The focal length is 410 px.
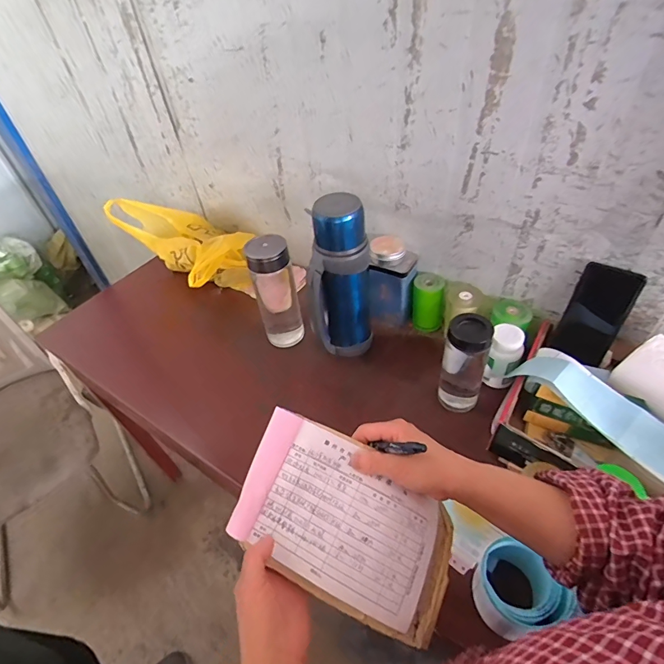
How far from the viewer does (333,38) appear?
60.2 centimetres

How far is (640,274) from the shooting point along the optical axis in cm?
57.7

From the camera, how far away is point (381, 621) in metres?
0.364

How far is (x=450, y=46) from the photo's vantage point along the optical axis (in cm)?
52.0

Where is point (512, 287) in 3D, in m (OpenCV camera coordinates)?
(0.314, -0.077, 0.708)

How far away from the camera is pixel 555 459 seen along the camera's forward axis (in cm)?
53.3

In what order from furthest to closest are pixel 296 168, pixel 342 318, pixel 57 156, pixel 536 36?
pixel 57 156, pixel 296 168, pixel 342 318, pixel 536 36

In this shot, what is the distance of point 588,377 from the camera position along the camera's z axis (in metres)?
0.576

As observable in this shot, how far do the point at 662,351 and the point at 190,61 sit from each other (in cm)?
94.6

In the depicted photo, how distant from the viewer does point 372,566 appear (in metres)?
0.376

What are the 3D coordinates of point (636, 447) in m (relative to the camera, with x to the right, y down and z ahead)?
(0.382, 0.145, 0.510)

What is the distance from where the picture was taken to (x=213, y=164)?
0.948 m

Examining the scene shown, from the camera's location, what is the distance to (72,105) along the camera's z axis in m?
1.117

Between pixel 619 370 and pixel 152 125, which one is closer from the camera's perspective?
pixel 619 370

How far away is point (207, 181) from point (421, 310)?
619 mm

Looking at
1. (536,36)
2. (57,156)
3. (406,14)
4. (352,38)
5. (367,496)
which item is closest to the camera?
(367,496)

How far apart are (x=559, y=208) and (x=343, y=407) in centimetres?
47.6

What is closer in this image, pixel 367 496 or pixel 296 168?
pixel 367 496

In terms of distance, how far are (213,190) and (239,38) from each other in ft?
1.233

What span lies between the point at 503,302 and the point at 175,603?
1217mm

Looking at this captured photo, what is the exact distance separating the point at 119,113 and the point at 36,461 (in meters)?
0.928

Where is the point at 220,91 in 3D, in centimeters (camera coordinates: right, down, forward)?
(-21.9, -47.1, 79.5)

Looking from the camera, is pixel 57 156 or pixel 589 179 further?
pixel 57 156
